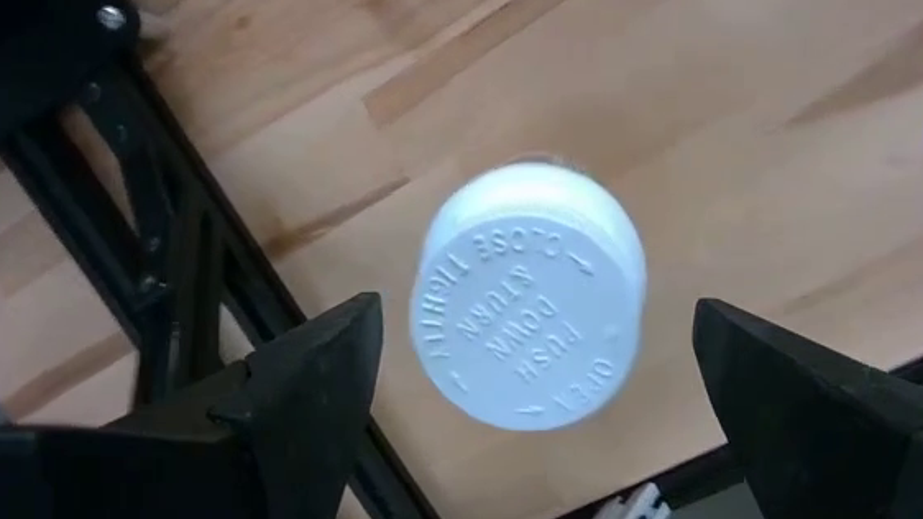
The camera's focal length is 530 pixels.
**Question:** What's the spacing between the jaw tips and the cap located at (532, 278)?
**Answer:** 0.010 meters.

